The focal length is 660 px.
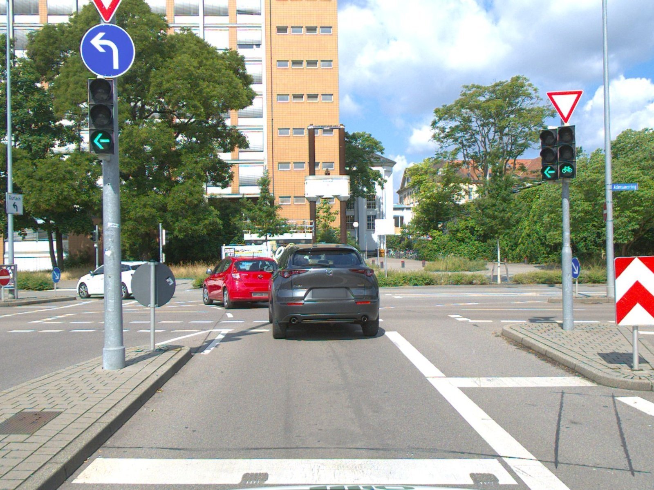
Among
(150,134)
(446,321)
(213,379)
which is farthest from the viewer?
(150,134)

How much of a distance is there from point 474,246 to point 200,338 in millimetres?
55946

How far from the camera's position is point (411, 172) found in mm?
73458

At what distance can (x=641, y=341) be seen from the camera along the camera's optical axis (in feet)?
31.3

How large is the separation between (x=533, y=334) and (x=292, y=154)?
211 feet

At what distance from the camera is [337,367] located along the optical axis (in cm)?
833

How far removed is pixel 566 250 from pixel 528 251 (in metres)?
4.36

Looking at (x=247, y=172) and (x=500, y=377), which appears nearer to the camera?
(x=500, y=377)

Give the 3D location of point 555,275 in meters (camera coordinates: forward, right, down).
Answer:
(32.42, 11.22, 1.41)

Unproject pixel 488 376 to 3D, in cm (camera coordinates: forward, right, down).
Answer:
(779, 190, 148)

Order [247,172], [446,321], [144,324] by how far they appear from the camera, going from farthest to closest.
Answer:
[247,172] > [144,324] > [446,321]

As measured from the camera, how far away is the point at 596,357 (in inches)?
325

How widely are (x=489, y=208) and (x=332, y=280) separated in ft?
79.7

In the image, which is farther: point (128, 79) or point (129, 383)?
point (128, 79)

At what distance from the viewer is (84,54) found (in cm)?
747

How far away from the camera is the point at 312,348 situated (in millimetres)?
9887

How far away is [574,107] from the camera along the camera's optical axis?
34.8 ft

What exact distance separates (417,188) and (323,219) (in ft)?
53.0

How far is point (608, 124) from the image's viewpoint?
19.5 m

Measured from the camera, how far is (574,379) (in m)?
7.57

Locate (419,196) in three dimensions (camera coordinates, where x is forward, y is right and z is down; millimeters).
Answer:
(71775, 10076, -5023)

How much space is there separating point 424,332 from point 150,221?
119 feet

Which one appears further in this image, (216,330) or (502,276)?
(502,276)
